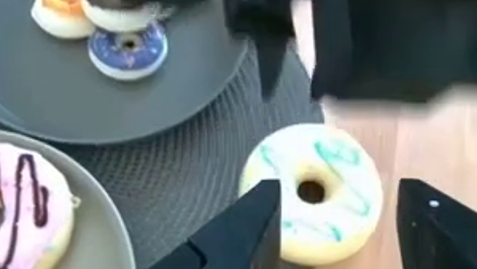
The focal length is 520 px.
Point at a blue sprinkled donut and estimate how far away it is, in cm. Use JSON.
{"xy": [126, 53], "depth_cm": 32.7}
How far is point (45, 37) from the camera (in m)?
0.346
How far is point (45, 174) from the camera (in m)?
0.274
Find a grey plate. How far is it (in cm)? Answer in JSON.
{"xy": [27, 77], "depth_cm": 32.9}
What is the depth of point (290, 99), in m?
0.356
